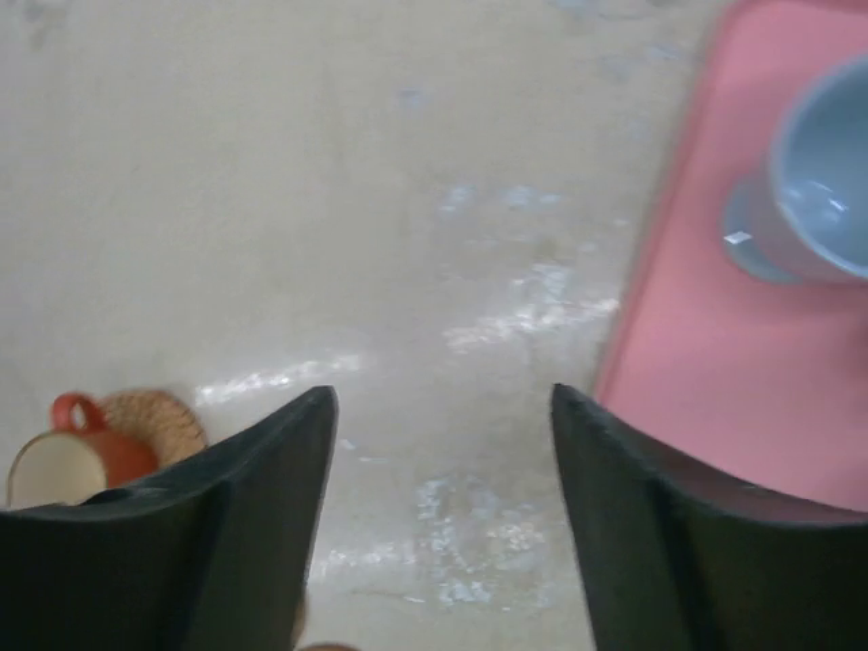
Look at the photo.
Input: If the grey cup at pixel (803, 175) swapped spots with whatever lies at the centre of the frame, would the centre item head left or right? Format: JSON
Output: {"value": "right"}
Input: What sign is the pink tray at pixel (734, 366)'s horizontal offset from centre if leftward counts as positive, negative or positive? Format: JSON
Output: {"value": "negative"}
